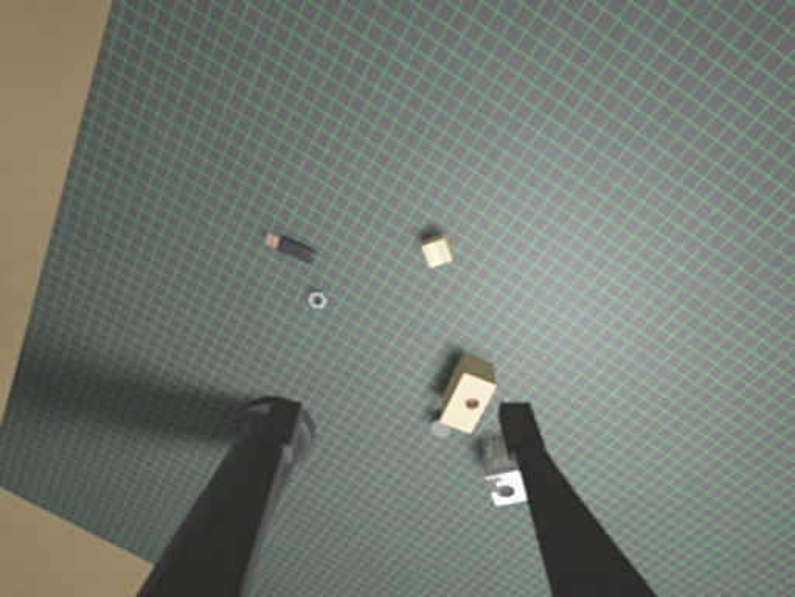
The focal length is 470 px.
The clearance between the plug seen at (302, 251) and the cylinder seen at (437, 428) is 0.207m.
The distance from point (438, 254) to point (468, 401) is 0.154m.
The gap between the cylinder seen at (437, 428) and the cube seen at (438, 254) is 0.169m.
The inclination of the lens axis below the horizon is 66°.
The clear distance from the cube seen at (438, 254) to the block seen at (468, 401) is 0.103m.
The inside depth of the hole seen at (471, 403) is 0.013m.
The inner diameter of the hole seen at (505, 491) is 0.019m.
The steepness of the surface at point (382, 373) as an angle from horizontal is 0°.
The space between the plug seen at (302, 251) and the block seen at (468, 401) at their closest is 0.177m.
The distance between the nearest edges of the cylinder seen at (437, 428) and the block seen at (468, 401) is 0.012m.
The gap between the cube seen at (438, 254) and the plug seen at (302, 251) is 0.105m.
